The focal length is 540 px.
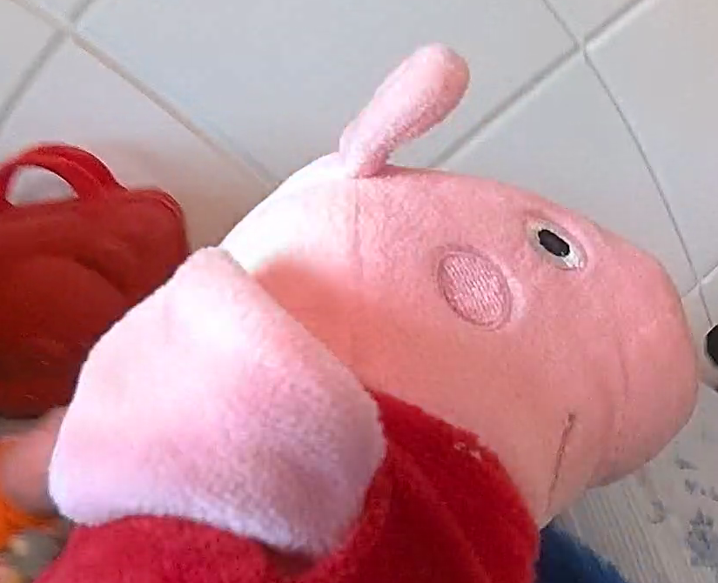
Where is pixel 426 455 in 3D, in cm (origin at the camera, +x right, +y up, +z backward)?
(1.0, -2.3, -7.5)

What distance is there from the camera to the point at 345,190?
0.348ft

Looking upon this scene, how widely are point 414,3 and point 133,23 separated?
0.307 m

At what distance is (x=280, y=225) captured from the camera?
0.334 ft

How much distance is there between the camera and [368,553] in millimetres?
58

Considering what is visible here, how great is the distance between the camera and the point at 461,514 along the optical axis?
0.071m

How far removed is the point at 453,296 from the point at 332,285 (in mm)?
22

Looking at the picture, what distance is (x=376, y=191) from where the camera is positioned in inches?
4.18

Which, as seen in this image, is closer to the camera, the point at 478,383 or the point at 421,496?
the point at 421,496

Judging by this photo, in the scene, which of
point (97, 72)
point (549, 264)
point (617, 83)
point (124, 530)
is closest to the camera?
point (124, 530)

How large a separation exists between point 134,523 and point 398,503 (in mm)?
34

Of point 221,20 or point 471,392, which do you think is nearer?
point 471,392

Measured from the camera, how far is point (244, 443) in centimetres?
6.0

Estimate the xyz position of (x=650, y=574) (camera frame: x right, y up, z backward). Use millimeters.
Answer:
(290, -239, -399)

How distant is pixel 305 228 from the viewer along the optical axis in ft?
0.327

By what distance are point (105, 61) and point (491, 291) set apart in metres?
0.575

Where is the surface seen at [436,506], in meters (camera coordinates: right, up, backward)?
(0.011, -0.028, -0.067)

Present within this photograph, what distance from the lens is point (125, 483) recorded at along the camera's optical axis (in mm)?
61

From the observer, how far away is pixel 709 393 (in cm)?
71.0

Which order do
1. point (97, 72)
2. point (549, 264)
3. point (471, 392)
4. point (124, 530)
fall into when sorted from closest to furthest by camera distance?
point (124, 530)
point (471, 392)
point (549, 264)
point (97, 72)

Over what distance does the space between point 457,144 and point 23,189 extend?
0.499m

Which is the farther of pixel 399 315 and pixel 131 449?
pixel 399 315

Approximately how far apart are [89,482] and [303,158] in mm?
576
